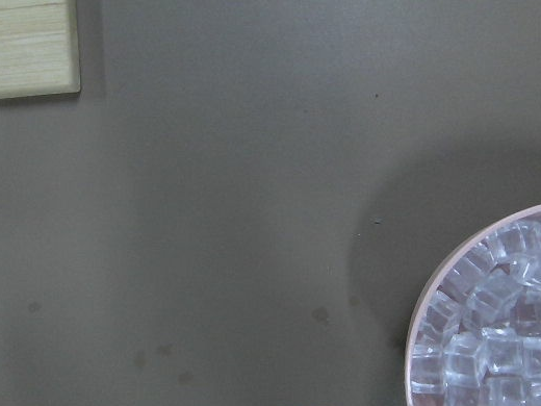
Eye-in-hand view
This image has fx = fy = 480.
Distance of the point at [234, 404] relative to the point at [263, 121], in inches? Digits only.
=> 8.6
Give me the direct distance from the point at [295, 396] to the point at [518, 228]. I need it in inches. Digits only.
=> 8.1
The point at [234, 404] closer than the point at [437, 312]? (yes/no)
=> No.
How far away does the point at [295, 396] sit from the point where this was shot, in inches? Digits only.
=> 14.5
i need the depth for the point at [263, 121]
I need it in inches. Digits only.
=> 14.5
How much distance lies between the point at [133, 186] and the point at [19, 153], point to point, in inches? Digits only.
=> 3.8
